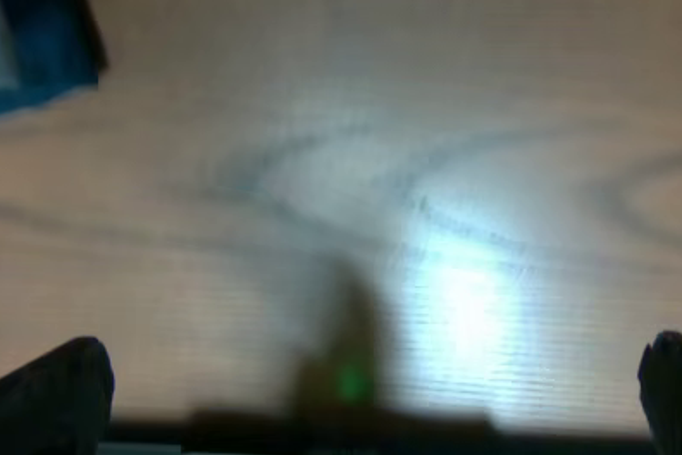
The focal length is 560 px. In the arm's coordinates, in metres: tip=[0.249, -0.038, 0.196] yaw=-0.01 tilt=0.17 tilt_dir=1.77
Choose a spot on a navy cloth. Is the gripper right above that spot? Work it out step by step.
Navy cloth: pixel (57, 47)
Spot straight below the gripper: (390, 116)
Gap right in the image ≈ -0.158 m
Gap up in the image ≈ 0.036 m
Image right, in the arm's axes = (cos(yaw), sin(yaw)) = (cos(-0.01), sin(-0.01)) = (1.000, -0.010)
Image up, in the arm's axes = (-sin(yaw), cos(yaw)) = (0.010, 1.000)
Move = gap right × image right + gap up × image up = -0.158 × (1.000, -0.010) + 0.036 × (0.010, 1.000) = (-0.158, 0.038) m
New position = tip + move = (0.249, -0.038) + (-0.158, 0.038) = (0.091, 0.000) m
Distance to move = √((-0.158)² + 0.038²) = 0.163 m
Lined up (within 0.02 m)? 0.163 ≥ 0.02, so no
